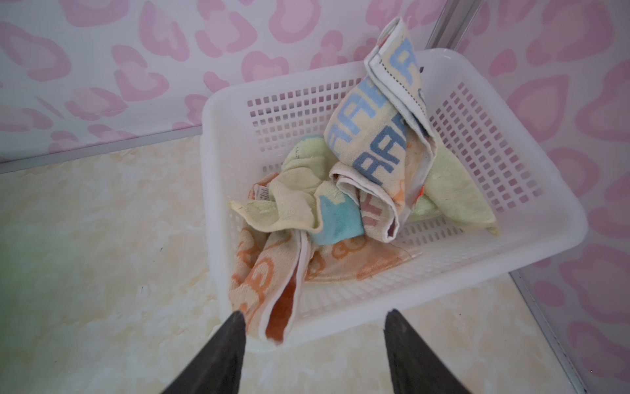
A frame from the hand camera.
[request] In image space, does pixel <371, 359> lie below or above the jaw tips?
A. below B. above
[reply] A
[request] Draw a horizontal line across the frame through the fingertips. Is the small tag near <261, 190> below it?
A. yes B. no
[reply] B
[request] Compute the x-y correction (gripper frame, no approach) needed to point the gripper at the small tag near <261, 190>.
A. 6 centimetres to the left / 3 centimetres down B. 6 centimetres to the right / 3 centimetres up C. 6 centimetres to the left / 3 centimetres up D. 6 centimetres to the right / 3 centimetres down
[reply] A
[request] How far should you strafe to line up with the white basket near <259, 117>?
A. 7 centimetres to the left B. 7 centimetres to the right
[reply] A
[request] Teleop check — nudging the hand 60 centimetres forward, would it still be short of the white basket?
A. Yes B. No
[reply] B
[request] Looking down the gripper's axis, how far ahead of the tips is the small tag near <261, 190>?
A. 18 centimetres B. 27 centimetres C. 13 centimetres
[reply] A
